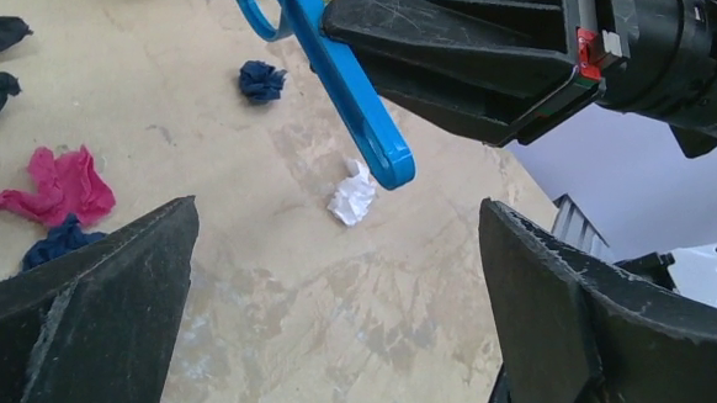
[request] If this photo were flipped upside down, would the blue brush at pixel column 344, row 79 appear below the pink scrap at pixel column 75, row 192?
[reply] Yes.
[request] Trimming the picture from its left side, which would disappear sooner: the pink scrap at pixel column 75, row 192 or the blue brush at pixel column 344, row 79?
[reply] The pink scrap.
[request] To bring the blue brush at pixel column 344, row 79 toward the pink scrap at pixel column 75, row 192, should the gripper drag it leftward in the image?
[reply] Yes.
